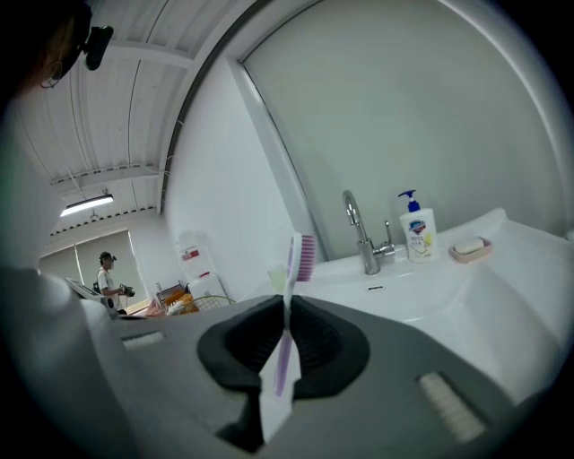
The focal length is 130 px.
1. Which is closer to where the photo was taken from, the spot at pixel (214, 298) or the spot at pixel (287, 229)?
the spot at pixel (287, 229)
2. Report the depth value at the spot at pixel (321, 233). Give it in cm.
66.9 centimeters
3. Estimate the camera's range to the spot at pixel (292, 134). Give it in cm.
64.0 centimeters
